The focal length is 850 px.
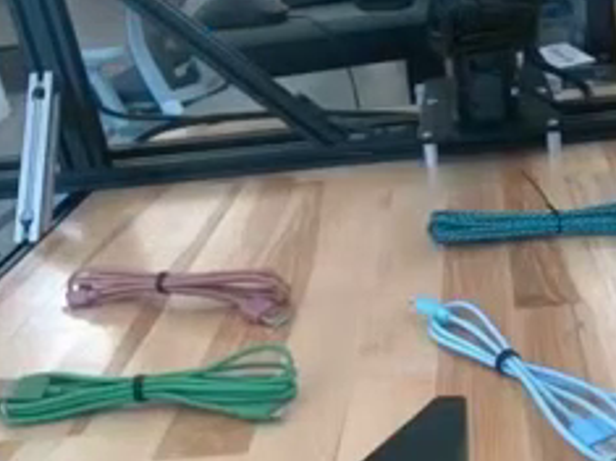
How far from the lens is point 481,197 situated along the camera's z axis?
65.5cm

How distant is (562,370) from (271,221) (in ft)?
1.033

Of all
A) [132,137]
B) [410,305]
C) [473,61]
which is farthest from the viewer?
[132,137]

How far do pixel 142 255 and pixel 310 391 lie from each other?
0.835 feet

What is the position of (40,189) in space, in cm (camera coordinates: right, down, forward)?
(-20.9, -3.1, 74.3)

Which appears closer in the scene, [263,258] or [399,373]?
[399,373]

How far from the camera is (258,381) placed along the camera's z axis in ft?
1.472

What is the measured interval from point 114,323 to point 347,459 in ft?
0.738

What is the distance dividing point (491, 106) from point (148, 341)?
0.375 meters

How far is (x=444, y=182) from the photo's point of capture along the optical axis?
699 millimetres

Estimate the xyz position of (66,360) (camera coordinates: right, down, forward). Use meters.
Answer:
(-0.137, 0.077, 0.529)

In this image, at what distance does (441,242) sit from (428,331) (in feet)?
0.395

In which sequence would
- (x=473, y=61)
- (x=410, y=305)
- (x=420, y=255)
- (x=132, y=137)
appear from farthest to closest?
(x=132, y=137), (x=473, y=61), (x=420, y=255), (x=410, y=305)

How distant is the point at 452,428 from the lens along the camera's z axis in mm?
94

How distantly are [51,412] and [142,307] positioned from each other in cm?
11.8

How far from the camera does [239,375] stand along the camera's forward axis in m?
0.461

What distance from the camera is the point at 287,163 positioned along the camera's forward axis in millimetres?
792

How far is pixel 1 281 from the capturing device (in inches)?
25.90

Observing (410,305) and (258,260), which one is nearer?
(410,305)

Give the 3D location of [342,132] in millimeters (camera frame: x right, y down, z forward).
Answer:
(33, -87, 779)

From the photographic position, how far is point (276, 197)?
73.1 cm

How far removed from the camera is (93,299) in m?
0.598

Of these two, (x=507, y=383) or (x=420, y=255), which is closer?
(x=507, y=383)
